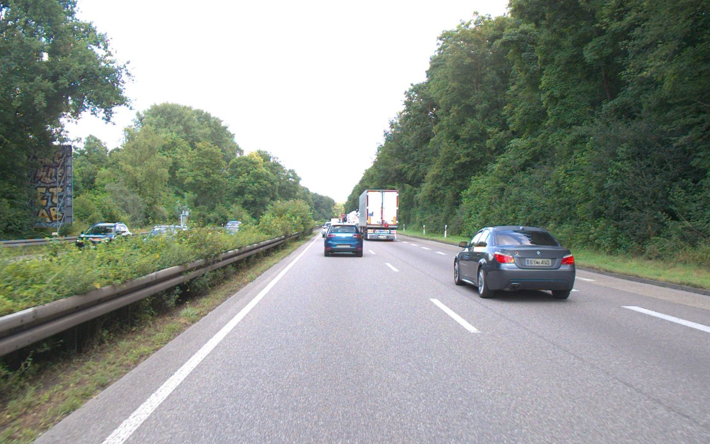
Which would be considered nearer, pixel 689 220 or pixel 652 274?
pixel 652 274

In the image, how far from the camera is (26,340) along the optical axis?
5557mm

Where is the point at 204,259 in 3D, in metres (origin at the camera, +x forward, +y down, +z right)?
(13.15, 0.70, -2.95)

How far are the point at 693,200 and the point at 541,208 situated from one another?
14.4 metres

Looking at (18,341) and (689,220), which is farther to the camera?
(689,220)

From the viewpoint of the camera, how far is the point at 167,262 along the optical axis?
434 inches

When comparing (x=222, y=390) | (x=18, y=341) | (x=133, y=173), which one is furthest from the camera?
(x=133, y=173)

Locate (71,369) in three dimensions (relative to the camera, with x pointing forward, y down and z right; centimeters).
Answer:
(675, 142, -286)

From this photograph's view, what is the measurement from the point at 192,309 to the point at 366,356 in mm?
4054

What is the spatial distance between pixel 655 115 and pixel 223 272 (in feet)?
58.7

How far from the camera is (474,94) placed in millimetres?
62469

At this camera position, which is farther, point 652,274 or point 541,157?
point 541,157

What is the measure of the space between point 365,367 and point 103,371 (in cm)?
262

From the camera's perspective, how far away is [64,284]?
6.42 m

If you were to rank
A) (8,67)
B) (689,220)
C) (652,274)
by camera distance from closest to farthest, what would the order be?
(652,274) → (689,220) → (8,67)

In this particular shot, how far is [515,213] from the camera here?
43.0m

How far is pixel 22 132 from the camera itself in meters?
38.3

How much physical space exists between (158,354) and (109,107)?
33781 millimetres

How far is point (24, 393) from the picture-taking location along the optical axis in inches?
222

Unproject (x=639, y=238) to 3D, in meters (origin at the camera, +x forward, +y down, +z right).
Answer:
(25.25, 0.57, 10.64)

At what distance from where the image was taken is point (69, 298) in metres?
6.46

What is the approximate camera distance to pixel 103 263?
8049mm

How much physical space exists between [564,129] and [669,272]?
1829 centimetres
